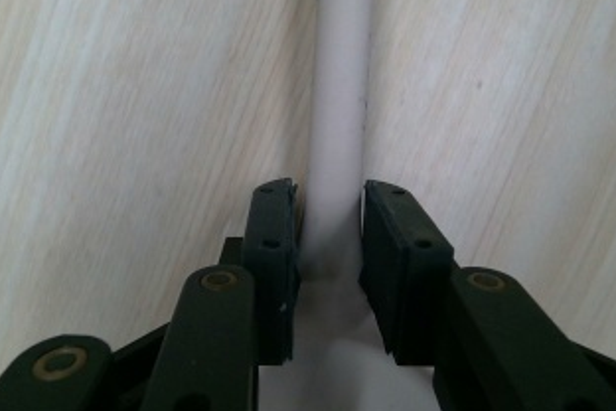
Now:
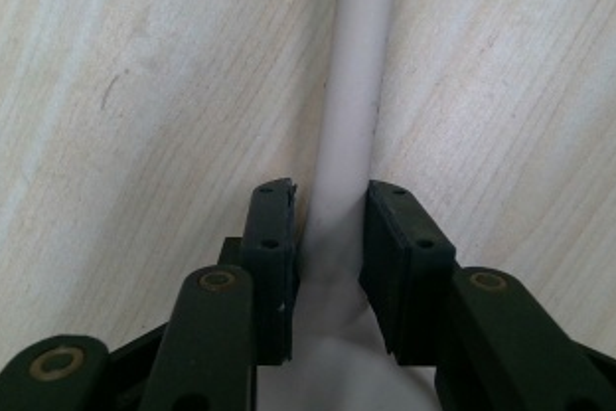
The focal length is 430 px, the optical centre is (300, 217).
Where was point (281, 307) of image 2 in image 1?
on the gripper
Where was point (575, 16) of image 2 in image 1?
hidden
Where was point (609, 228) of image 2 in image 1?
out of view
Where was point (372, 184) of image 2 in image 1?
on the gripper
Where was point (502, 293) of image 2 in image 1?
on the gripper
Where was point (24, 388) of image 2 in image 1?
on the gripper
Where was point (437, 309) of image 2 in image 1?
on the gripper
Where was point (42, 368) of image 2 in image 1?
on the gripper
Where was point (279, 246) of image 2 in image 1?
on the gripper
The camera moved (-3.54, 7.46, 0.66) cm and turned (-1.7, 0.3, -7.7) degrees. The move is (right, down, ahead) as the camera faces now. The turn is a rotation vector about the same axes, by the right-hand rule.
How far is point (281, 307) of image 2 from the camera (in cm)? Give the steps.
Match in image 1: it moves with the camera, so can't triangulate
Depth ≈ 8.0 cm
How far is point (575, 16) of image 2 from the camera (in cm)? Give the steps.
Match in image 1: hidden, so can't triangulate
Depth ≈ 11.5 cm
